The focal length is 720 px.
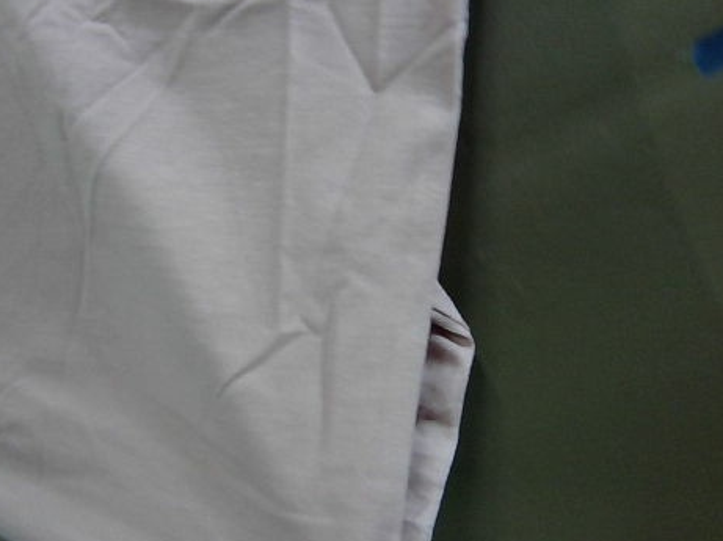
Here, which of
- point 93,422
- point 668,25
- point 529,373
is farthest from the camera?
point 93,422

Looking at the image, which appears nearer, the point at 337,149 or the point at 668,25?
the point at 668,25

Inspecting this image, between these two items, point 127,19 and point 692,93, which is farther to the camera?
point 127,19

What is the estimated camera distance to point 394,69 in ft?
0.73

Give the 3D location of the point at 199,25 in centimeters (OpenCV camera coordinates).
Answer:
(-5.3, -8.0, 23.1)

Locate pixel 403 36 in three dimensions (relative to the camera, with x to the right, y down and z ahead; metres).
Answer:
(0.013, -0.071, 0.219)

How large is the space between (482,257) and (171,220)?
0.10 meters

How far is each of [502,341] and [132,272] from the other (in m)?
0.13

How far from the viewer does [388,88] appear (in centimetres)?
22.5

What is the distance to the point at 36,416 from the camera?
26.1 cm

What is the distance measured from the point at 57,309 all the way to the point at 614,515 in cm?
20.6

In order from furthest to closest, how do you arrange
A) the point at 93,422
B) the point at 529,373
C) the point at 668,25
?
the point at 93,422
the point at 529,373
the point at 668,25

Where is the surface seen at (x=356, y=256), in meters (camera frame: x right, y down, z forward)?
(-0.002, -0.004, 0.228)

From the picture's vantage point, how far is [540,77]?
0.21 metres

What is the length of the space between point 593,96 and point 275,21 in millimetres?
99

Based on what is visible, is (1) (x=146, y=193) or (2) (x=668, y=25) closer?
(2) (x=668, y=25)

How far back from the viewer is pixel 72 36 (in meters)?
0.24

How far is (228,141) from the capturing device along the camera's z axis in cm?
23.9

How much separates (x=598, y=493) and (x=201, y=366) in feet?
0.44

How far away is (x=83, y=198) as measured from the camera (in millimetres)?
249

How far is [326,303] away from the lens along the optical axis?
0.755 feet

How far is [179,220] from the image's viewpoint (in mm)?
241
